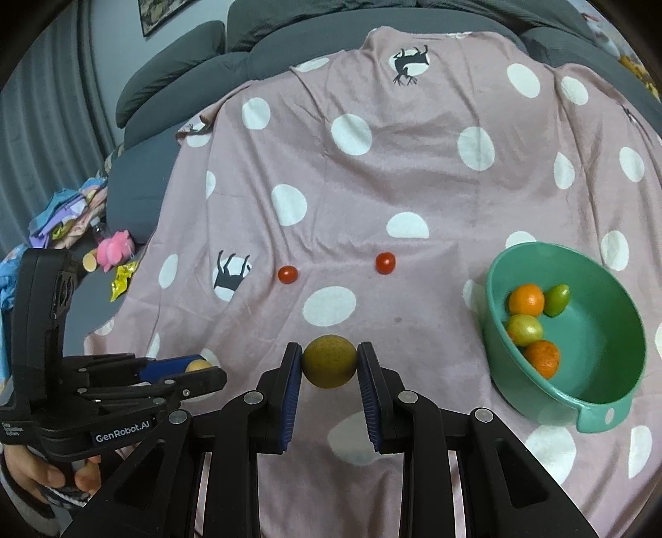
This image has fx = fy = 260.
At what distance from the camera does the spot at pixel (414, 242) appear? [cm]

Approx. 34.1 centimetres.

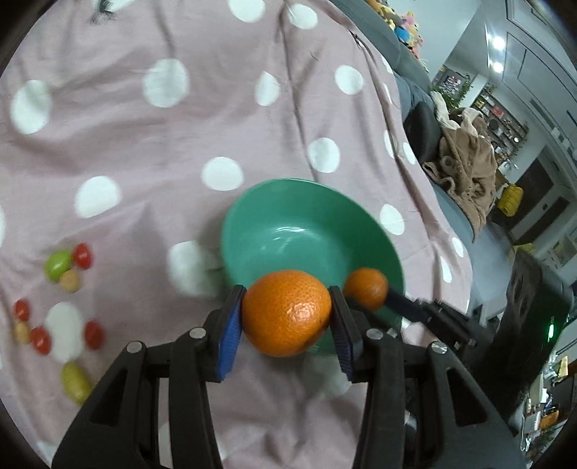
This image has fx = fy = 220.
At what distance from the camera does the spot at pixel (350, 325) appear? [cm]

Approx. 8.4 centimetres.

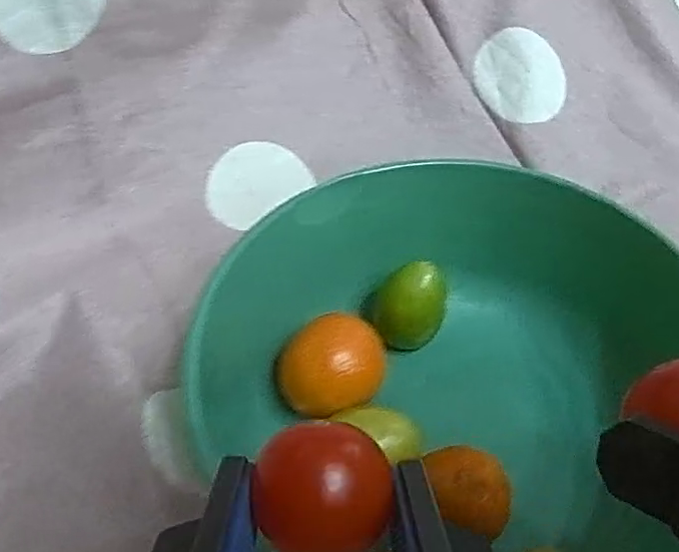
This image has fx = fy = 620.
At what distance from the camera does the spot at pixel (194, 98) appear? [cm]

Approx. 36.3 centimetres.

